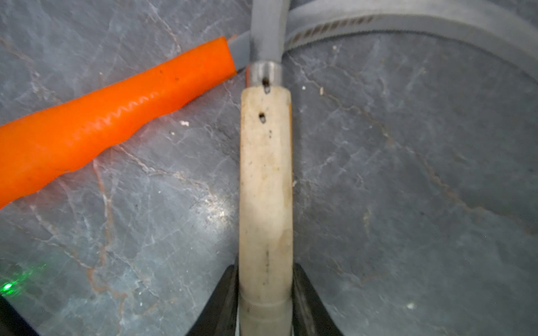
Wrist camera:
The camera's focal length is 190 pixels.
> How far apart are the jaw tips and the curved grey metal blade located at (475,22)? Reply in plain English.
13.9 centimeters from the fingertips.
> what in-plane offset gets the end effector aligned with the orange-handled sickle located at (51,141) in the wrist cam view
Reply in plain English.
The offset is 9.2 centimeters to the left and 6.1 centimeters up.
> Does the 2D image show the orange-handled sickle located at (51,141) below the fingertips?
No.
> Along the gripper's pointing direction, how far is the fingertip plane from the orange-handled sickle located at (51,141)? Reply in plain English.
1.3 centimeters from the fingertips.
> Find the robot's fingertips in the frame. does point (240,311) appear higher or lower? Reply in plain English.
Point (240,311) is lower in the frame.
